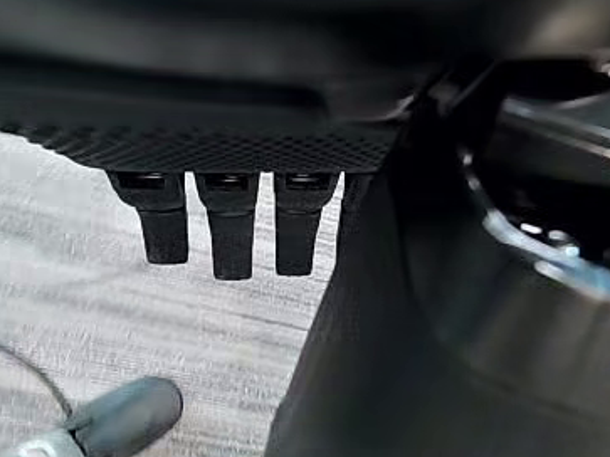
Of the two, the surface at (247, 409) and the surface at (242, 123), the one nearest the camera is the surface at (242, 123).
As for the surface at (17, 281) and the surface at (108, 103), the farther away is the surface at (17, 281).
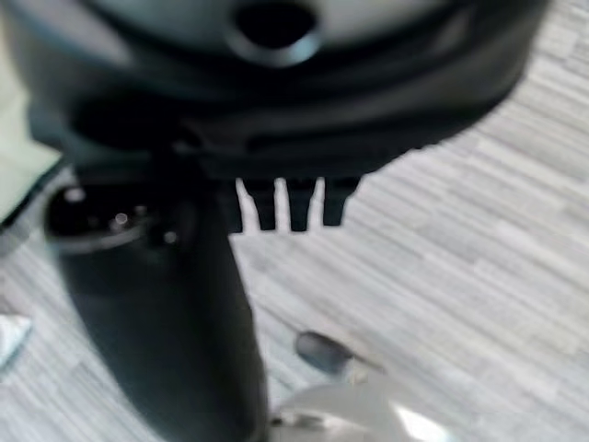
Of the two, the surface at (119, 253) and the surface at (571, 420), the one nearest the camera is the surface at (119, 253).
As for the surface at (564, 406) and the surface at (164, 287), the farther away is the surface at (564, 406).
